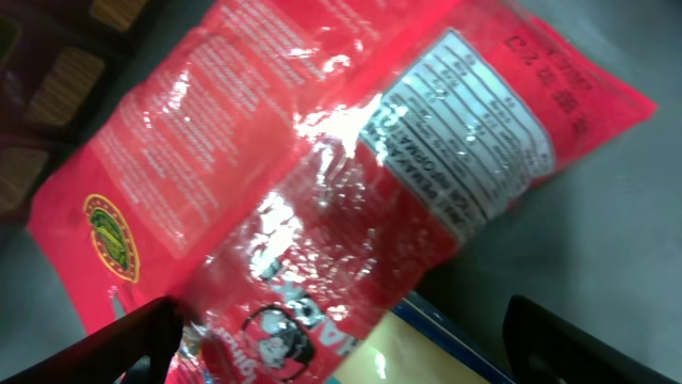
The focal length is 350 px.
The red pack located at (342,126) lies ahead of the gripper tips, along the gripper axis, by 0.6 cm.
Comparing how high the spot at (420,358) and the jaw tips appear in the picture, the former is lower.
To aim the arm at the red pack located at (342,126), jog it 0.1 cm right and 5.1 cm up.
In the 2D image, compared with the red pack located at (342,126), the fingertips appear lower.
